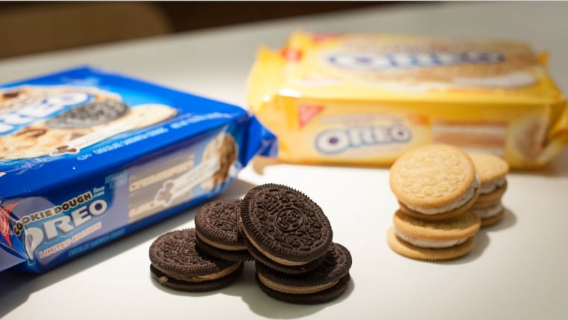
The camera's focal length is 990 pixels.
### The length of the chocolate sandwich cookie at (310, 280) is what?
42 millimeters

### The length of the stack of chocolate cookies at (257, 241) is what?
95 millimeters

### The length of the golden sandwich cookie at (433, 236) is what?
45 millimeters

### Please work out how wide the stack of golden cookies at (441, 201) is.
64 millimeters

